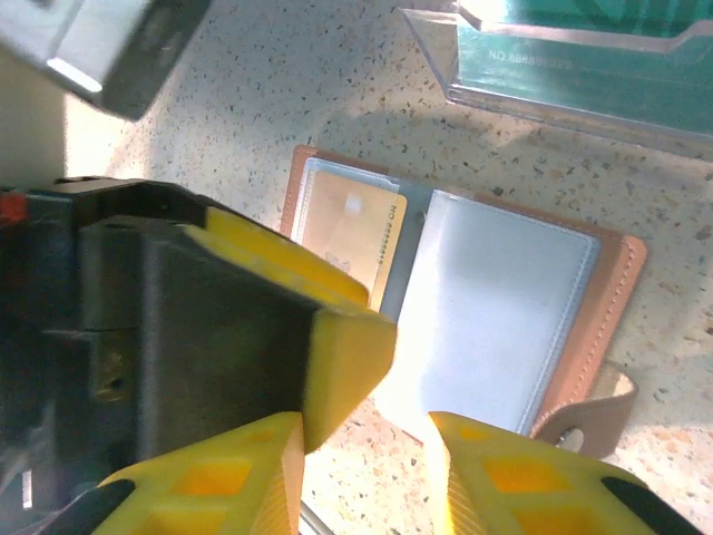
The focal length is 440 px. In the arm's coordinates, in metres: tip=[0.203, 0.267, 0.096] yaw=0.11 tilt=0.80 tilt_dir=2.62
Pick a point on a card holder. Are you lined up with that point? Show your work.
Card holder: pixel (583, 398)
Going straight down, the gripper lands at: (505, 365)
Gap right in the image ≈ 0.024 m
Gap up in the image ≈ -0.007 m
Image right, in the arm's axes = (cos(yaw), sin(yaw)) = (cos(0.11), sin(0.11)) = (0.994, 0.110)
Image up, in the arm's axes = (-sin(yaw), cos(yaw)) = (-0.110, 0.994)
Move = gap right × image right + gap up × image up = 0.024 × (0.994, 0.110) + (-0.007) × (-0.110, 0.994) = (0.025, -0.004) m
Goal = tip + move = (0.203, 0.267) + (0.025, -0.004) = (0.228, 0.263) m
Distance to move = √(0.025² + (-0.004)²) = 0.025 m
Lined up (within 0.02 m)? 0.025 ≥ 0.02, so no
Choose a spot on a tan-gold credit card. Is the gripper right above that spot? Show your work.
Tan-gold credit card: pixel (348, 222)
Going straight down, the gripper lands at: (505, 365)
Gap right in the image ≈ -0.068 m
Gap up in the image ≈ 0.055 m
Image right, in the arm's axes = (cos(yaw), sin(yaw)) = (cos(0.11), sin(0.11)) = (0.994, 0.110)
Image up, in the arm's axes = (-sin(yaw), cos(yaw)) = (-0.110, 0.994)
Move = gap right × image right + gap up × image up = -0.068 × (0.994, 0.110) + 0.055 × (-0.110, 0.994) = (-0.074, 0.047) m
Goal = tip + move = (0.203, 0.267) + (-0.074, 0.047) = (0.129, 0.314) m
Distance to move = √((-0.074)² + 0.047²) = 0.088 m
Lined up (within 0.02 m)? 0.088 ≥ 0.02, so no
